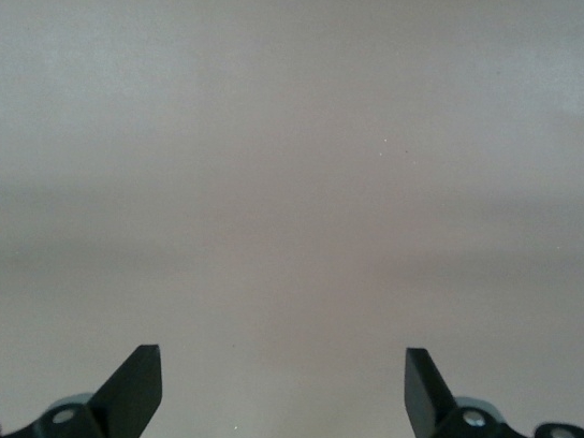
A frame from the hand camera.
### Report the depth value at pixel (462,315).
~58.4 centimetres

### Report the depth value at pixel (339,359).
~61.3 centimetres

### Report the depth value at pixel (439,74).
~51.3 centimetres

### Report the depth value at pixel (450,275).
~57.2 centimetres

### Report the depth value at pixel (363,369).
~61.5 centimetres

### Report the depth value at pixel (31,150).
~57.3 centimetres

